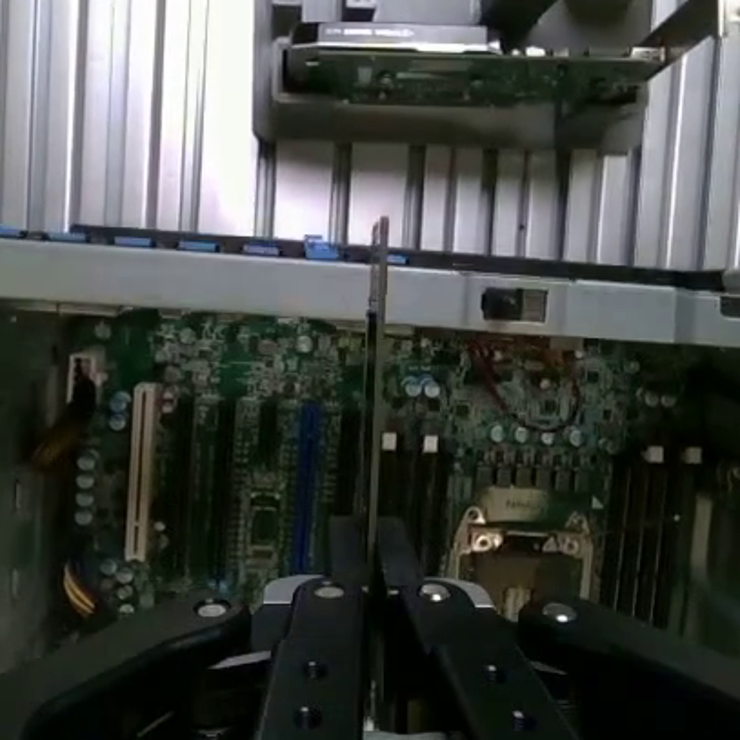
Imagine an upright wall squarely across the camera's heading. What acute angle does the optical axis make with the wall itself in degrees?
11

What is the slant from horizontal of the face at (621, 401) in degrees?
2

